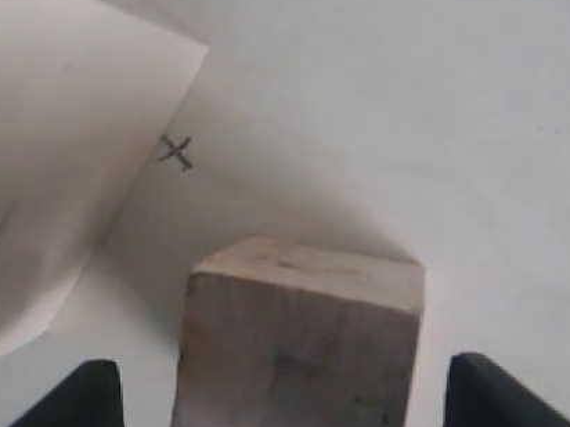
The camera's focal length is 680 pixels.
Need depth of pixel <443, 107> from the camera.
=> 144 millimeters
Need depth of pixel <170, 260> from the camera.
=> 161 millimeters
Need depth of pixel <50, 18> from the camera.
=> 92 millimeters
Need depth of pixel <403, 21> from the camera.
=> 145 millimeters
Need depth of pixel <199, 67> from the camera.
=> 154 millimeters
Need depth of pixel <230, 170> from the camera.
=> 156 millimeters
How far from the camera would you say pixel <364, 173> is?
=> 149 millimeters
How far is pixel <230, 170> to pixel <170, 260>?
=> 26 millimeters
